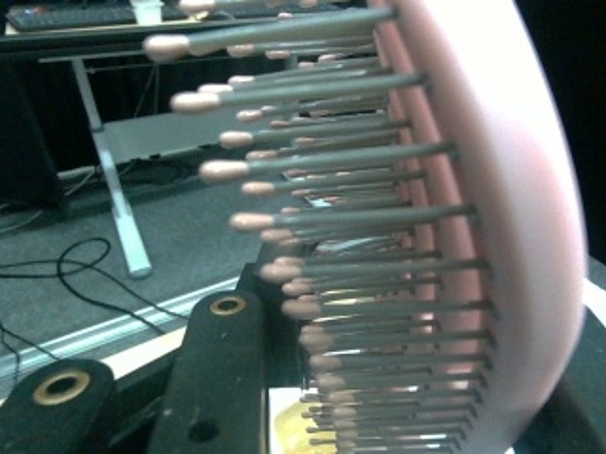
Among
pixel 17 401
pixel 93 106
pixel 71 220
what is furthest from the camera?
pixel 71 220

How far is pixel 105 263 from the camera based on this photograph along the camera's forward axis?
146.5 cm

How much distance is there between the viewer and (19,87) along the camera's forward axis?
1269 millimetres

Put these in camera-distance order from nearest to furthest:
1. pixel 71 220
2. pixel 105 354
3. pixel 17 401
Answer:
pixel 17 401, pixel 105 354, pixel 71 220

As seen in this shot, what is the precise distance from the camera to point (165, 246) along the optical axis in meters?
1.54

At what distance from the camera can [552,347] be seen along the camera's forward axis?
0.05 metres

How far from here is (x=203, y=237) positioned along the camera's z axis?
1595mm

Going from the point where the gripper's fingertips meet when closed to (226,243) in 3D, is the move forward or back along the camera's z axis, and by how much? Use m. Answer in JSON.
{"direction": "forward", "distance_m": 1.454}

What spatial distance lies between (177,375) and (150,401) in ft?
0.03

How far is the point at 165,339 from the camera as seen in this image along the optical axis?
45.9 cm

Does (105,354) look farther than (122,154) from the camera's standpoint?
No

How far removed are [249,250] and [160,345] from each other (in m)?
1.08

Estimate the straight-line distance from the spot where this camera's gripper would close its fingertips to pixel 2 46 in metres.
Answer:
0.95

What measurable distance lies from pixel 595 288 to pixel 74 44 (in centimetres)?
102.3

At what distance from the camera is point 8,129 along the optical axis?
1366 mm

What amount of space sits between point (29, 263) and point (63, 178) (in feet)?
1.76

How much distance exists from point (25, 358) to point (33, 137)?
684 millimetres

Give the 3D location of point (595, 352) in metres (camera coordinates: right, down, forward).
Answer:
(0.046, 0.020, 0.062)

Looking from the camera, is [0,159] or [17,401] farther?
[0,159]

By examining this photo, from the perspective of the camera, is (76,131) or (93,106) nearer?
(93,106)

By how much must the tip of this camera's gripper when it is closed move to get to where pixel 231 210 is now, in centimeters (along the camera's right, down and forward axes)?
(-30.9, -7.4, 162.2)

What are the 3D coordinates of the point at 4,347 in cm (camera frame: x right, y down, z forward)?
(-82.1, 33.2, 118.3)

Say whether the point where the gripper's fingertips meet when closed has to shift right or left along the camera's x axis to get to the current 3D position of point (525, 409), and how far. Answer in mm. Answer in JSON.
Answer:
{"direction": "right", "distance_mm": 17}

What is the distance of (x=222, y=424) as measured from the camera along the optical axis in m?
0.05

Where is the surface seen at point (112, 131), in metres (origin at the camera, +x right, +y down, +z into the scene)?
(-0.668, -0.337, 1.491)

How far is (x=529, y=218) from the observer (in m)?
0.04

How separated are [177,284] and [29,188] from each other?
63.9cm
